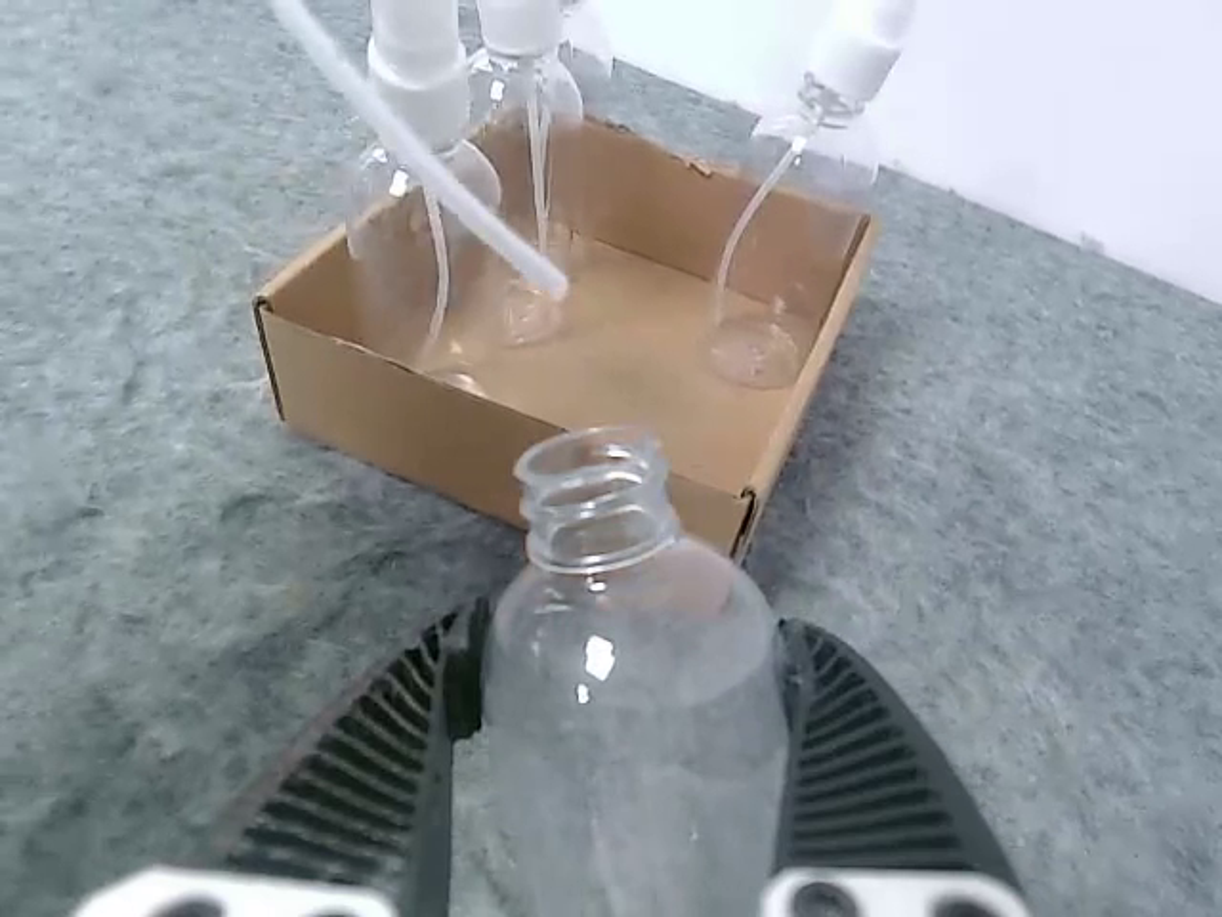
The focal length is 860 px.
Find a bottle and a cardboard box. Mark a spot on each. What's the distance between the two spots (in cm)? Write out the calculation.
Bottle: pixel (634, 721), depth ~ 11.2 cm
Cardboard box: pixel (631, 362), depth ~ 31.9 cm
Difference in the image plane ~ 7.0 cm
Depth difference = 31.9 - 11.2 = 20.7 cm
Total distance = sqrt(difference in the image plane**2 + depth difference**2) = sqrt(7.0**2 + 20.7**2) = 21.9 cm
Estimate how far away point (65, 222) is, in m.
0.330
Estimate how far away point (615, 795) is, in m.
0.114
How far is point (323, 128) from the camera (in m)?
0.400
